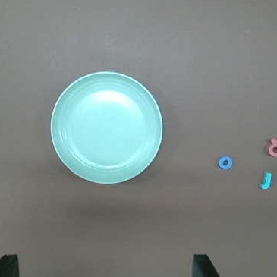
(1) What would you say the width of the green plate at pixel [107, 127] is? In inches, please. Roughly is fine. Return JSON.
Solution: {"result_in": 8}
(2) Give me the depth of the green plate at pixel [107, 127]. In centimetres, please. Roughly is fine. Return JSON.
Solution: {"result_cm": 54}
